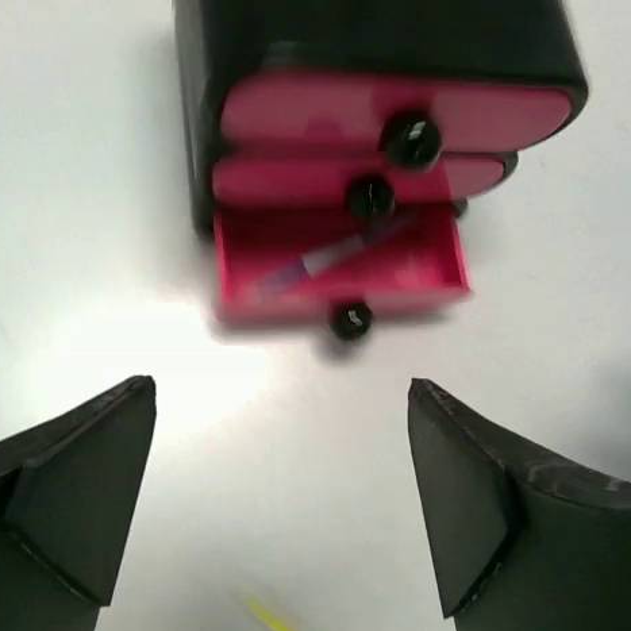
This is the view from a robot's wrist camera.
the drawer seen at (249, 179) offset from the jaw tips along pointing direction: 17.2 centimeters
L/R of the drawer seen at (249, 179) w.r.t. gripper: left
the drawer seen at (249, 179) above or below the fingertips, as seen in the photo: above
